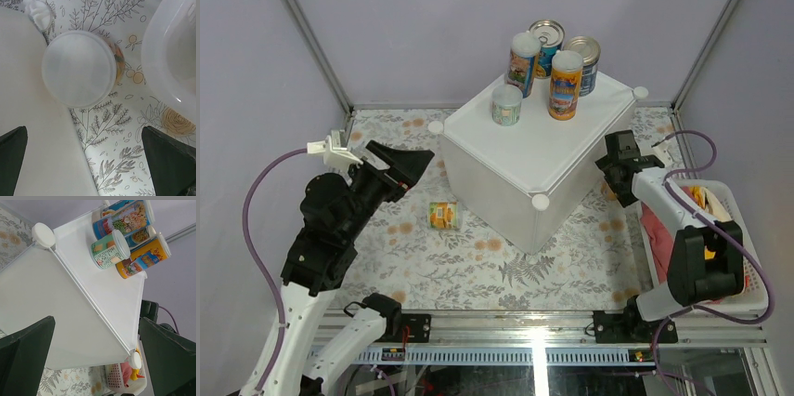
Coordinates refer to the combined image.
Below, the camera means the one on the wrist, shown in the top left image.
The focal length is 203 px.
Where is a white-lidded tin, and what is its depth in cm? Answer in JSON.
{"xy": [79, 68], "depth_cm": 16.9}
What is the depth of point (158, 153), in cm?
11.9
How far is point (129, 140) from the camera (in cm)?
24.9
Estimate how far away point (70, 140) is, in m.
0.247
